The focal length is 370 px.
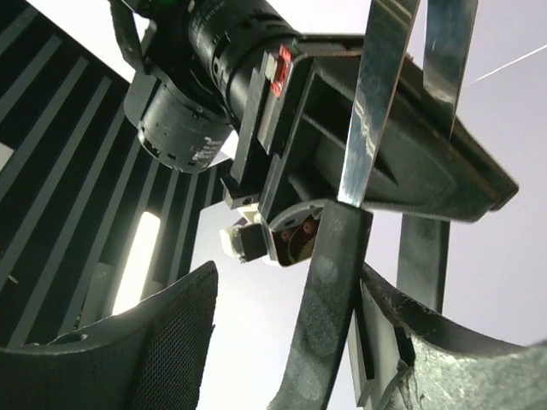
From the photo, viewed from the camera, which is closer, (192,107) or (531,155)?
(192,107)

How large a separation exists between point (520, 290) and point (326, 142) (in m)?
0.591

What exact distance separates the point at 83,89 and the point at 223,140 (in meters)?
1.664

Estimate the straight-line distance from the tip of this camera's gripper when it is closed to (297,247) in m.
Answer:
0.107

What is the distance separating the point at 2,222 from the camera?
1168mm

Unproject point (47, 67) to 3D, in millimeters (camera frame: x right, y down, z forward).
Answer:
(-937, -571, 1607)

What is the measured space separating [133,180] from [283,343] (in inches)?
42.33

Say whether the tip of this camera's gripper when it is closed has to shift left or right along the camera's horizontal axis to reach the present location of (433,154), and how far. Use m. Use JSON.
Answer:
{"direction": "right", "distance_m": 0.049}

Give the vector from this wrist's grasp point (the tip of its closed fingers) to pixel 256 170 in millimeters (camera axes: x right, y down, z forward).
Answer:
(-13, -45, 48)

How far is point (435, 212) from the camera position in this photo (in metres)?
0.126

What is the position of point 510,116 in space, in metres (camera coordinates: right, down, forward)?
(0.501, -0.187, 0.732)

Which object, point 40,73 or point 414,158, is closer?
point 414,158

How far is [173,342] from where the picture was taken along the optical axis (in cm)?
9.8

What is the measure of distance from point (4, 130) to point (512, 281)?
157.0 cm

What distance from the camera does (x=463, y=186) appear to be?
115mm

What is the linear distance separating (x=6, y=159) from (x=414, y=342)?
1.511 metres

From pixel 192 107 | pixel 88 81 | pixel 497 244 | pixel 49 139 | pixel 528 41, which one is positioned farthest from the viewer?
pixel 88 81

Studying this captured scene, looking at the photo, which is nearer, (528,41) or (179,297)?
(179,297)

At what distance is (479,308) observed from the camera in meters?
0.603

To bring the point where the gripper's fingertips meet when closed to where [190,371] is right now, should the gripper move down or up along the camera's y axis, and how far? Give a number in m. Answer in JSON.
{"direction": "down", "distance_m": 0.024}

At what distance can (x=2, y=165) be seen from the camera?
1254 millimetres

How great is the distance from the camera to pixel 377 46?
0.105m

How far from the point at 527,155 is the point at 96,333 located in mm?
805

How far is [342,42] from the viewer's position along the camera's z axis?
0.510 ft

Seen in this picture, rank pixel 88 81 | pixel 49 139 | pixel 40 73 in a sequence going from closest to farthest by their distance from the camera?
pixel 49 139, pixel 40 73, pixel 88 81

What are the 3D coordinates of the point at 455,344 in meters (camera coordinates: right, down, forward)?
(0.034, 0.026, 0.066)

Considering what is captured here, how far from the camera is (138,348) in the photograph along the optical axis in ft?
0.258
